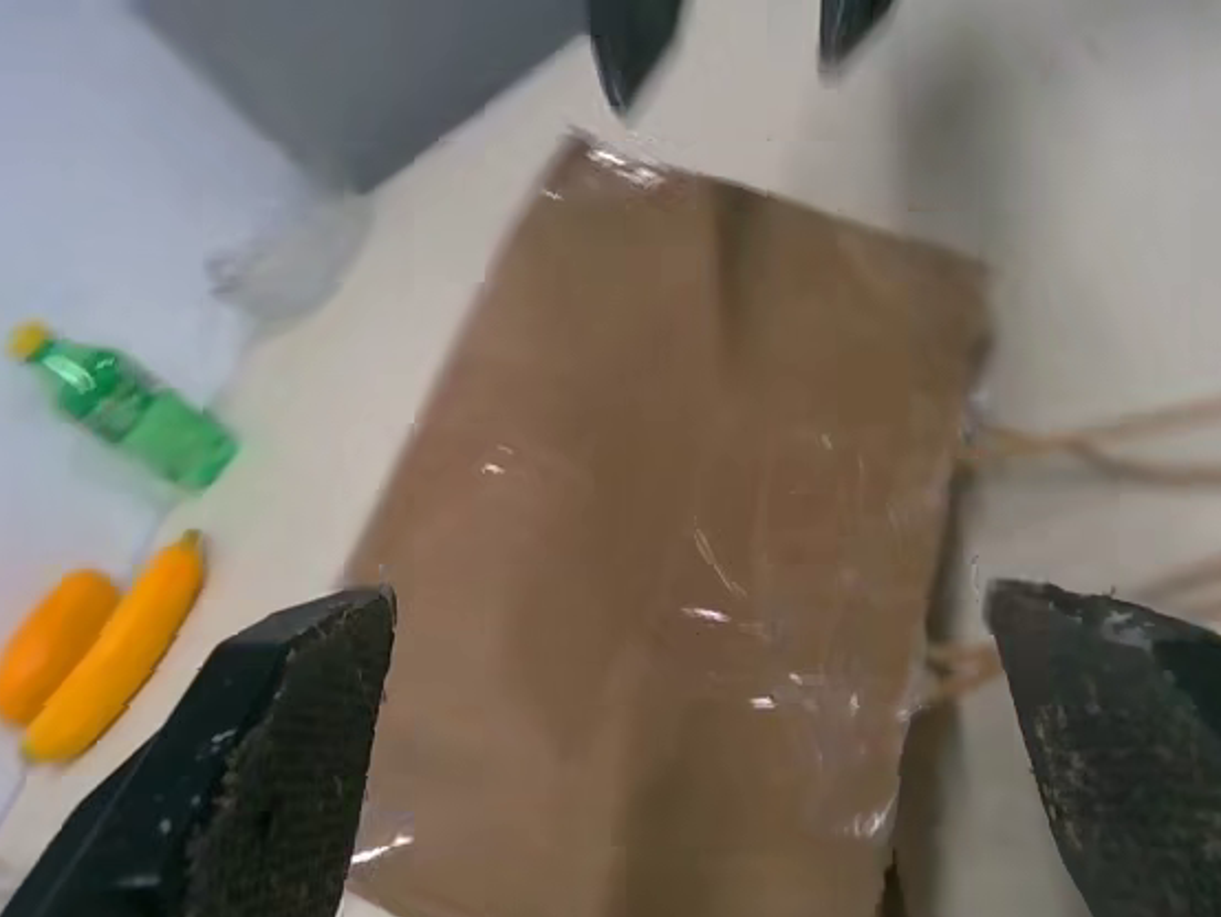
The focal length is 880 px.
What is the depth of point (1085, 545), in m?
0.202
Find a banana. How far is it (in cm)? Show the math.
Location: (104, 682)
Edge pixels: (44, 761), (201, 546)
Size in the image = √((201 − 44)² + (761 − 546)²) = 266 px
Actual size ≈ 15.7 cm
Depth = focal length × actual size ÷ size in the image = 880 × 15.7 ÷ 266 = 51.9 cm
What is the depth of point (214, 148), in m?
0.835
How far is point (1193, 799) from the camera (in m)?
0.067
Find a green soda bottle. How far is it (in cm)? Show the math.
Location: (104, 391)
Edge pixels: (95, 435), (141, 368)
Size in the image = √((141 − 95)² + (435 − 368)²) = 81 px
Actual size ≈ 5.7 cm
Depth = focal length × actual size ÷ size in the image = 880 × 5.7 ÷ 81 = 61.9 cm
